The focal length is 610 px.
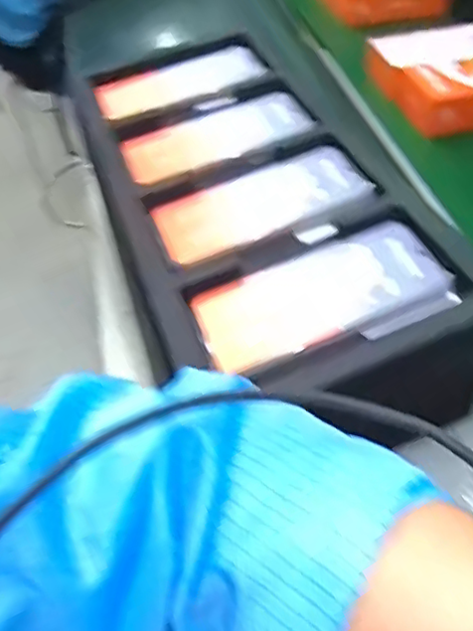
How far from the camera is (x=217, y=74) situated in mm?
673

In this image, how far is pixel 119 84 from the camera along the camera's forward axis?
2.169 ft

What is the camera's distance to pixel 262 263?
1.479 ft

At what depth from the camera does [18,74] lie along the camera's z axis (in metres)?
1.502

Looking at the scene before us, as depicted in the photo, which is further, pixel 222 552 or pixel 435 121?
pixel 435 121

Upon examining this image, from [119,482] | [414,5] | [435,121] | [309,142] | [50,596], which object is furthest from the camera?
[414,5]

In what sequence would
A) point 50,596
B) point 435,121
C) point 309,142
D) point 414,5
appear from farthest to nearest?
point 414,5, point 435,121, point 309,142, point 50,596

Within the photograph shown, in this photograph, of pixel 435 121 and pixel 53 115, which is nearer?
pixel 435 121

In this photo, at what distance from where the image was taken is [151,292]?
457 millimetres

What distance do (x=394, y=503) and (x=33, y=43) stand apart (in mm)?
1402

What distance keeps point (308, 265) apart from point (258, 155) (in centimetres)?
14.6

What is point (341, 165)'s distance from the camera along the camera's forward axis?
0.507m

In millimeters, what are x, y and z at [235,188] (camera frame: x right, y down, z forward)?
(-1, -110, 521)

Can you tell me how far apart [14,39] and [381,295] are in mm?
1244

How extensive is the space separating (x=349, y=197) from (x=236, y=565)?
1.109ft

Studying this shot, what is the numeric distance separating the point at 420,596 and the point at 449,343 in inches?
8.90

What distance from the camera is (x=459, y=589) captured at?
0.617ft

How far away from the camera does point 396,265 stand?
0.424 metres

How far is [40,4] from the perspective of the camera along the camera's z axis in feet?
3.949

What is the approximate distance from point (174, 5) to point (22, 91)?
0.491 meters

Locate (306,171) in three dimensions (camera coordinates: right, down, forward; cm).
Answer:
(6.1, -12.5, 51.7)

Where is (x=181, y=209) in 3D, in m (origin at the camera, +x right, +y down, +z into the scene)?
(-0.046, -0.090, 0.516)

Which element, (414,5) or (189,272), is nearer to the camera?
(189,272)
